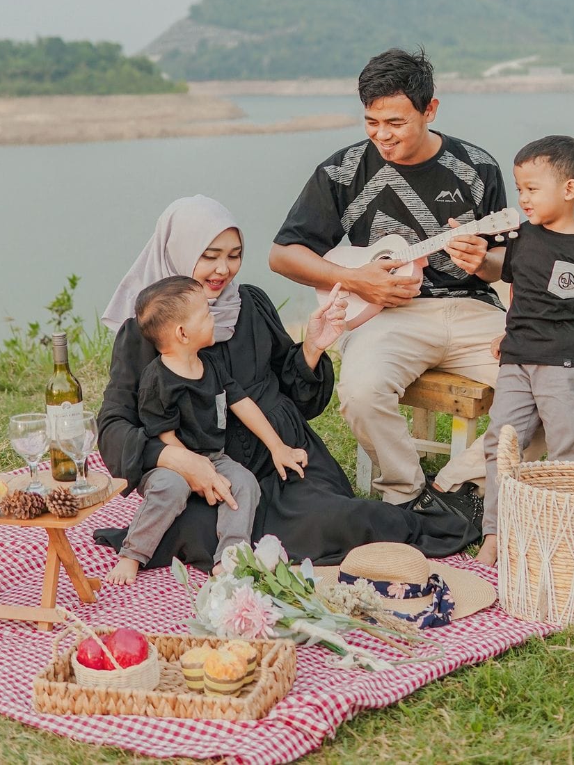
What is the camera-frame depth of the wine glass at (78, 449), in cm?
330.5
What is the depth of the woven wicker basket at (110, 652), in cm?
277.1
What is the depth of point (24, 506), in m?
3.158
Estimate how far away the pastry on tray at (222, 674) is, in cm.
270.9
